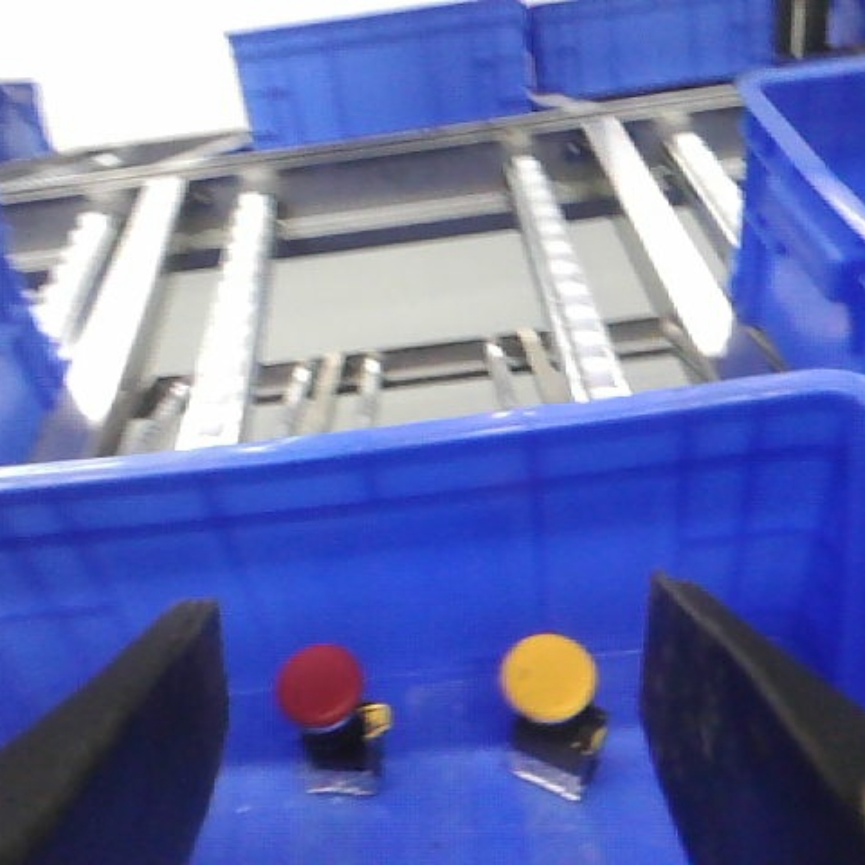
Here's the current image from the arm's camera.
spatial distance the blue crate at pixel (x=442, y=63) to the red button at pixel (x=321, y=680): 45.0 inches.
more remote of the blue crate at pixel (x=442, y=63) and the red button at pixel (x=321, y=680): The blue crate.
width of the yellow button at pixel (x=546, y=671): 1.5 inches.
